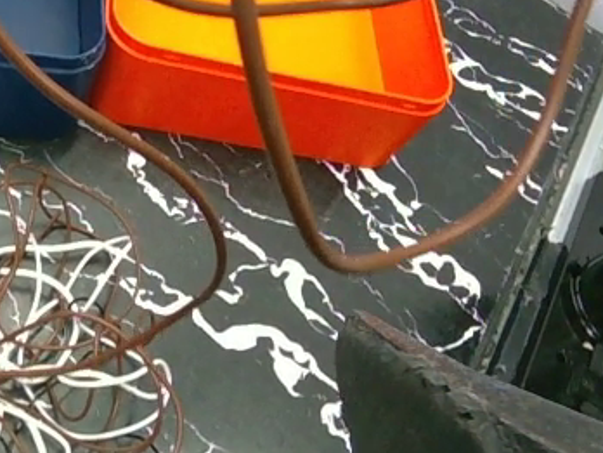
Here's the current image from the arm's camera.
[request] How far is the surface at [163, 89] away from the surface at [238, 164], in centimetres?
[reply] 6.3cm
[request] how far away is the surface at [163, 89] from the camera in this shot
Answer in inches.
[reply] 14.2in
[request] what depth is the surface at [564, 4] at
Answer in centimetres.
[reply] 64.8cm
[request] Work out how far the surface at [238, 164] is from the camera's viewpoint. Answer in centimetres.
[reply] 40.3cm
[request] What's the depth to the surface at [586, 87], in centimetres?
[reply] 57.5cm
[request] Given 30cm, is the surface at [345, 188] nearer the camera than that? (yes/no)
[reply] no
